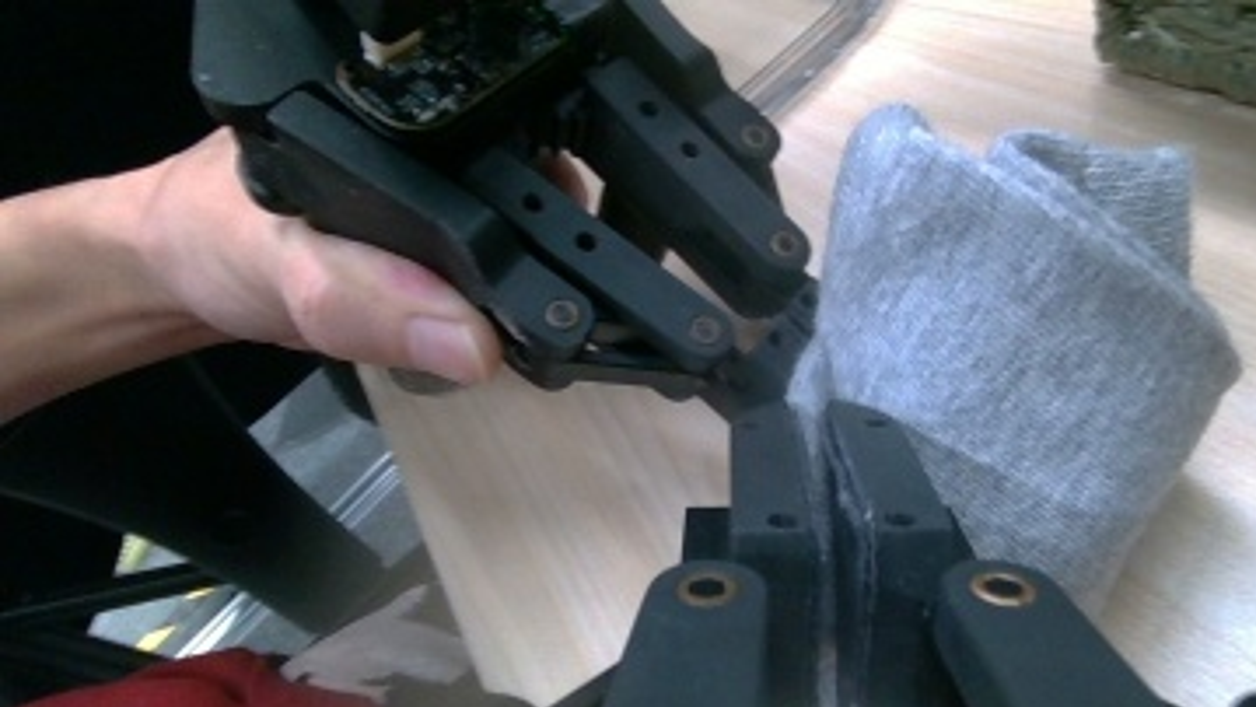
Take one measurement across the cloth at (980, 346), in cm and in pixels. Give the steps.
True span ≈ 4.7 cm
Endpoints: (819, 309), (1215, 400)
Apparent span = √((1215 − 819)² + (400 − 309)²) = 406 px
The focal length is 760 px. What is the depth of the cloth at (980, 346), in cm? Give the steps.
Depth = focal length × true span / apparent span = 760 × 4.7 / 406 = 8.8 cm
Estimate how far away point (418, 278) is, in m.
0.114
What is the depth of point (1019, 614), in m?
0.063
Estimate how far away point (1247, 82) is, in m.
0.150
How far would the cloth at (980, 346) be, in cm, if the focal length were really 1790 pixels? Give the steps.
Depth = focal length × true span / apparent span = 1790 × 4.7 / 406 = 20.7 cm
